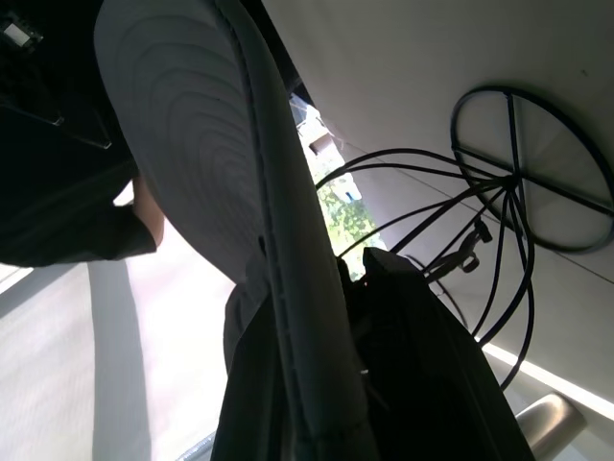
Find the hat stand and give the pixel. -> (508, 182)
